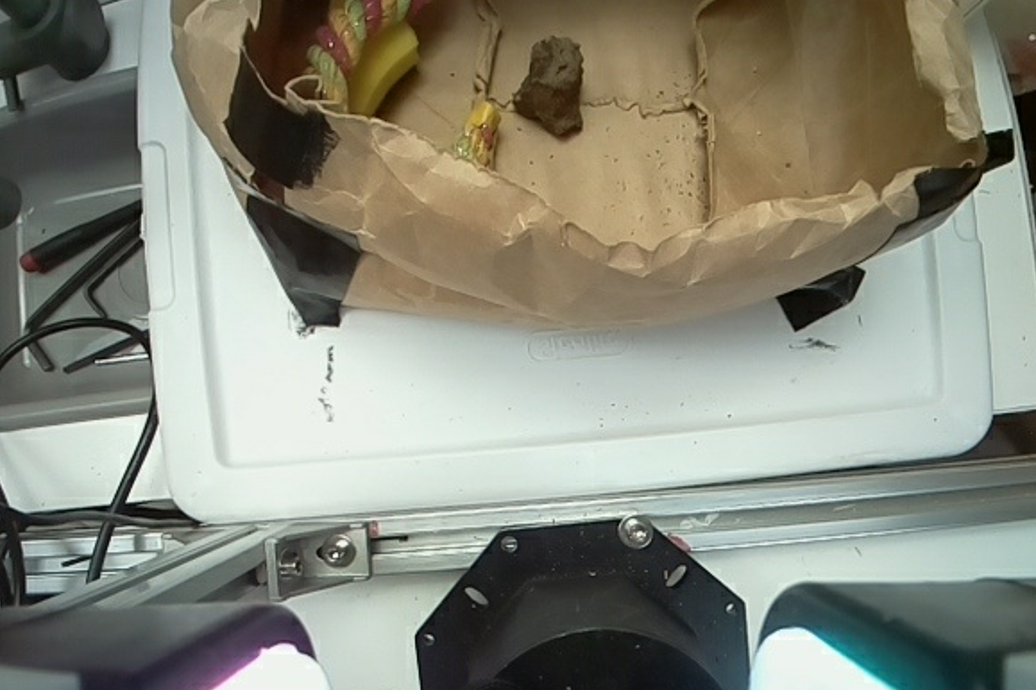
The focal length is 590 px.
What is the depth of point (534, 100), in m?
0.27
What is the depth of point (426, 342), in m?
0.28
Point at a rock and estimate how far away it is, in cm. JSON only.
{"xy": [550, 83], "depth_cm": 25.2}
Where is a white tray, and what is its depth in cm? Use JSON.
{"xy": [568, 417], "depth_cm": 27.4}
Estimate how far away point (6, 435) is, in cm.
30.1
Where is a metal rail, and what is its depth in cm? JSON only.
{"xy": [782, 506], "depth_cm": 26.9}
